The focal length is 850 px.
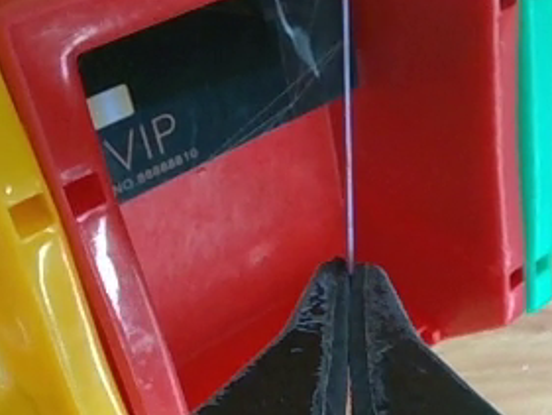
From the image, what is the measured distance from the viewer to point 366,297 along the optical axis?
4.74 inches

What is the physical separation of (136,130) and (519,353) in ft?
0.90

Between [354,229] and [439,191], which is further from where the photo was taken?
[354,229]

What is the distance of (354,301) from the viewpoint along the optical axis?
0.12m

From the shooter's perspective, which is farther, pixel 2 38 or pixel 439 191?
pixel 439 191

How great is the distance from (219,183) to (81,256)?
10.9cm

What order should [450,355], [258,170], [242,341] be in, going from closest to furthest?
[258,170] < [242,341] < [450,355]

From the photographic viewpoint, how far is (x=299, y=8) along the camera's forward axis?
0.754 feet

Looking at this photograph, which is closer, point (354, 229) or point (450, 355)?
point (354, 229)

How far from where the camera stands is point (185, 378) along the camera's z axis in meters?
0.29

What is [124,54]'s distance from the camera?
0.677 ft

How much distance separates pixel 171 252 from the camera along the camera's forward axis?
270 millimetres

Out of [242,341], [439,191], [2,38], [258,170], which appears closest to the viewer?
[2,38]

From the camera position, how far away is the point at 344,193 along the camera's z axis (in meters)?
0.30

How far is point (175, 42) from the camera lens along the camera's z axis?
8.37 inches

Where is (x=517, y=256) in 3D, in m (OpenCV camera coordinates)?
(0.071, 0.014, 0.245)

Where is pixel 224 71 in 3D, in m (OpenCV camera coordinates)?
(-0.013, -0.036, 0.224)

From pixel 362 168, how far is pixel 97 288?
13.3 centimetres

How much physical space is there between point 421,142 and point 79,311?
120 millimetres

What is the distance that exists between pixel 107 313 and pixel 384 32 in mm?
115

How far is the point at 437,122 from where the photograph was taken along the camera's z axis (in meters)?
0.24

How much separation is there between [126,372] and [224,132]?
3.05 inches

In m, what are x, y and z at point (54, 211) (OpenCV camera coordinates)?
(-0.039, 0.001, 0.156)
